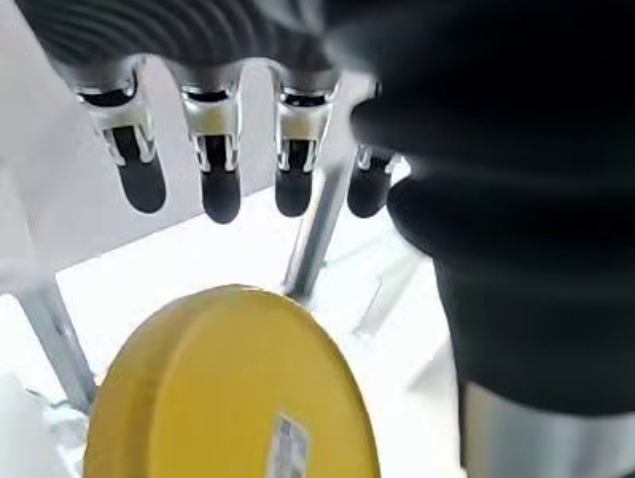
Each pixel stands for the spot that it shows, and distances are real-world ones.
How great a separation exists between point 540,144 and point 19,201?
2.459 feet

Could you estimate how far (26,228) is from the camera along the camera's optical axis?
2.284 ft

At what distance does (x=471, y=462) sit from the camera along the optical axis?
2.46 inches

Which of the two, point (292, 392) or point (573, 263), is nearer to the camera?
point (573, 263)

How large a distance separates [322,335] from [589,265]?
0.918ft

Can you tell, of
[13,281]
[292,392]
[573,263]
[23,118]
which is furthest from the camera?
[13,281]

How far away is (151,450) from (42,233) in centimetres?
64.2

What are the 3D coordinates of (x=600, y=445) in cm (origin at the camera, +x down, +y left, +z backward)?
(2.2, -3.1, -5.3)

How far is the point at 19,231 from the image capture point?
697 mm

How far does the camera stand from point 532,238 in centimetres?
4.9

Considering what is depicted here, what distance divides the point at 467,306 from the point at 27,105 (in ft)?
2.156

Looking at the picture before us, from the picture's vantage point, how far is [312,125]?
0.163 metres

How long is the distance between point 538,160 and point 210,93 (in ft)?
0.407

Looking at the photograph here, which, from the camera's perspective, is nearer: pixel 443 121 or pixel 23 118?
pixel 443 121

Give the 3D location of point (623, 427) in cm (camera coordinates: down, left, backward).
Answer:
(2.0, -3.3, -5.2)

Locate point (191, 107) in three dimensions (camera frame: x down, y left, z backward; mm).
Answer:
(-40, 40, -160)

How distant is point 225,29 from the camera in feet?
0.249

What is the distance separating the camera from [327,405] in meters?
0.297

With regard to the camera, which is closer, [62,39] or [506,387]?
[506,387]

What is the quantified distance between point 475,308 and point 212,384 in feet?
0.604

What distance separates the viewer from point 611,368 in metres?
0.050

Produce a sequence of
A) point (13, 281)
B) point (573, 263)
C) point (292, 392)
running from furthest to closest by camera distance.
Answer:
1. point (13, 281)
2. point (292, 392)
3. point (573, 263)

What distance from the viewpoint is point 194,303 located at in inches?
9.21
